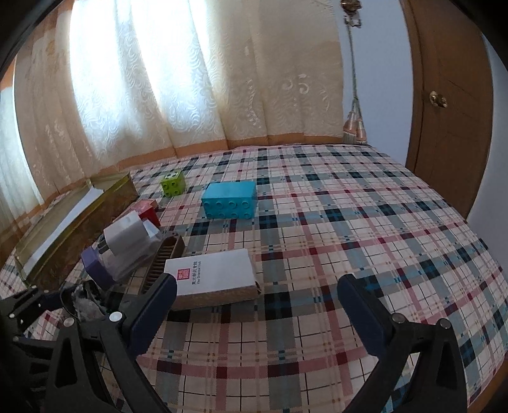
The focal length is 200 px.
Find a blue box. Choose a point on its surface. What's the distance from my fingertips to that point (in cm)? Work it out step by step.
Where the fingertips would meet: at (257, 272), depth ≈ 12.9 cm
Blue box: at (224, 199), depth ≈ 22.6 cm
Ahead = object depth − fingertip depth = 22.6 − 12.9 = 9.7 cm
Right of the fingertips ≈ -3.8 cm
Down from the fingertips ≈ -5.9 cm
Straight-line distance = √(ahead² + right² + down²) = √(9.7² + (-3.8)² + (-5.9)²) = 12.0 cm
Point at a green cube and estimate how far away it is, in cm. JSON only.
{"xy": [173, 182], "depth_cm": 29.8}
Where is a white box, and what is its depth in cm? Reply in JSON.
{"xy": [209, 280], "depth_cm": 14.0}
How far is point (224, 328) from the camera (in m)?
0.132
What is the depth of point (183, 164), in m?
0.437
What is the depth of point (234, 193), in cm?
22.9
